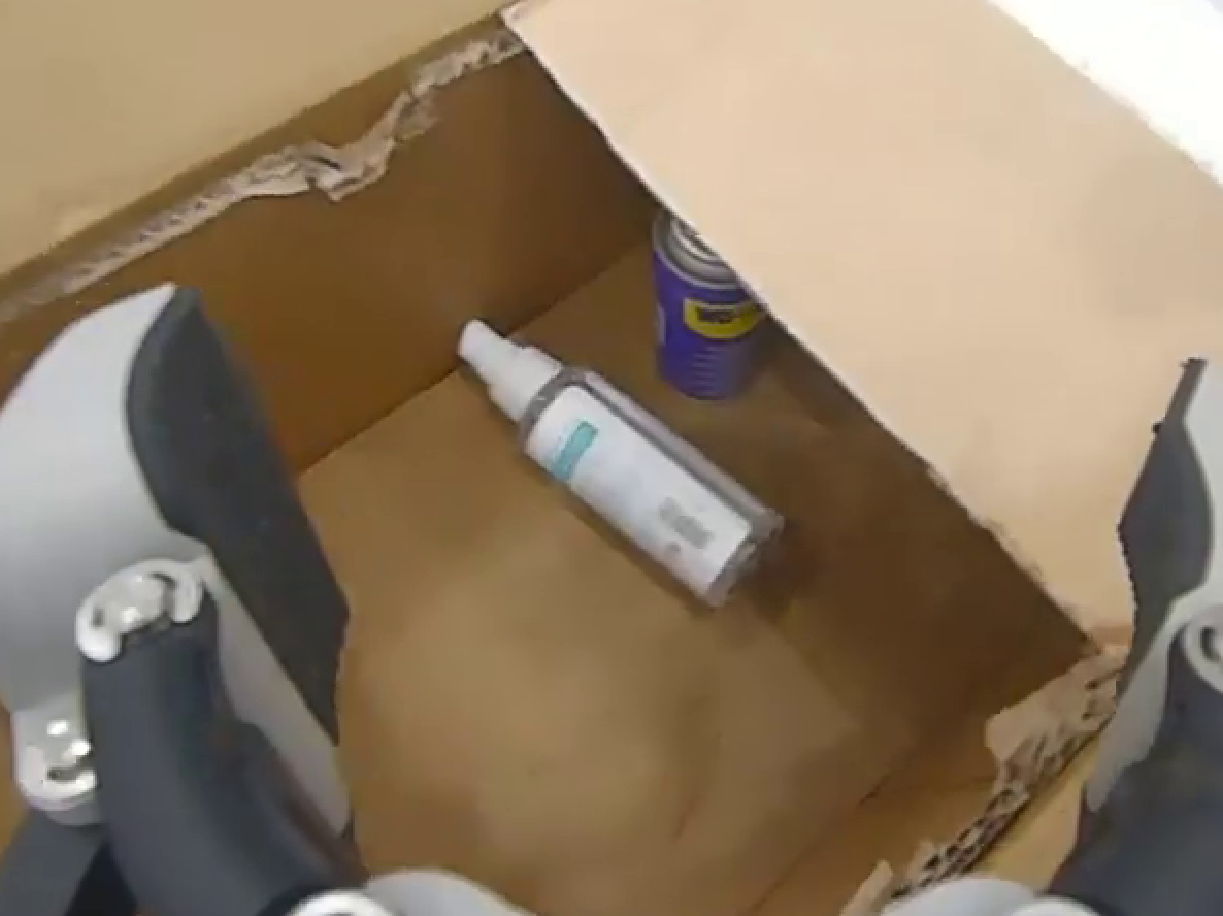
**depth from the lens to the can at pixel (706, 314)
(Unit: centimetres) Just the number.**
32.5

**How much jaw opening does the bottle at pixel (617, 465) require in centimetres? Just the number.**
4.0

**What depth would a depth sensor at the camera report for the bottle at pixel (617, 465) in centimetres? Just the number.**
33.9

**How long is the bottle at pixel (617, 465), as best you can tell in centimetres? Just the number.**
13.7

